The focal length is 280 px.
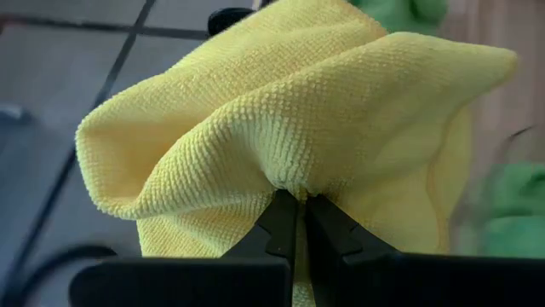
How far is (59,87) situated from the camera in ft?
6.03

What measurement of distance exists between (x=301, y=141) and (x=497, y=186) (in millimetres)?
318

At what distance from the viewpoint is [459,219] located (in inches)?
11.55

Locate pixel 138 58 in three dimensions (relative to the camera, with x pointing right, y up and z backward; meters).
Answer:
(-0.892, 0.640, -1.794)

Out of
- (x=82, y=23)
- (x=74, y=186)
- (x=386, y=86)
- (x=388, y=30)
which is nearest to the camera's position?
(x=386, y=86)

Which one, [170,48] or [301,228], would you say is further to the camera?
[170,48]

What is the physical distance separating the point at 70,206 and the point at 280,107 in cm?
176.7

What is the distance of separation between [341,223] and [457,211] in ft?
0.95

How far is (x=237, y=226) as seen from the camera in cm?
10.3

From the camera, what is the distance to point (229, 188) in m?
0.09

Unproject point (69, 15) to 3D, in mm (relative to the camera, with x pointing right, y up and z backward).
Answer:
(-1588, 1086, -2112)

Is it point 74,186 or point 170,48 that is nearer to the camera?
point 74,186

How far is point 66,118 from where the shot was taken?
1717 mm

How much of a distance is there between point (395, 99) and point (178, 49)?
1.89 meters

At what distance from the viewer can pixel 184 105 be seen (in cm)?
9.9

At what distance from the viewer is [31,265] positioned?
1.37 meters

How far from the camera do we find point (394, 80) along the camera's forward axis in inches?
3.55
